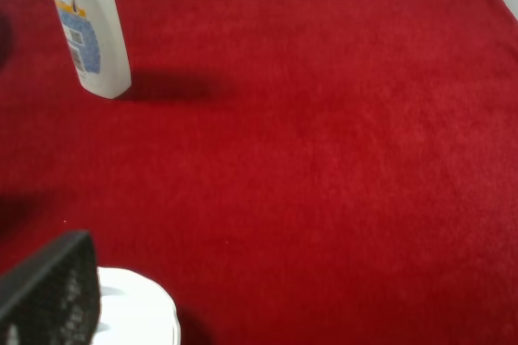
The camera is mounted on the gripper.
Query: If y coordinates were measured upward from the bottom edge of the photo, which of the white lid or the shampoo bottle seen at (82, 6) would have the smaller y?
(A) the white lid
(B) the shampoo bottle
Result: (A)
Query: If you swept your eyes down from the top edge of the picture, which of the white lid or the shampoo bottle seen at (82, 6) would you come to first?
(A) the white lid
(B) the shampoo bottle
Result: (B)
